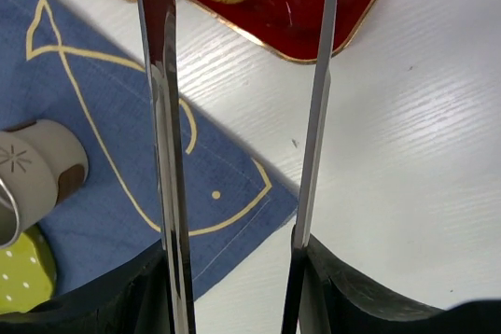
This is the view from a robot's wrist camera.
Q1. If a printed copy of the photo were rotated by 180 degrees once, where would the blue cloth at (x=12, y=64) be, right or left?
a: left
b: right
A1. b

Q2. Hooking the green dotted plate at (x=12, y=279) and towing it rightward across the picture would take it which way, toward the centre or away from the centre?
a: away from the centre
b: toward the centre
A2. b

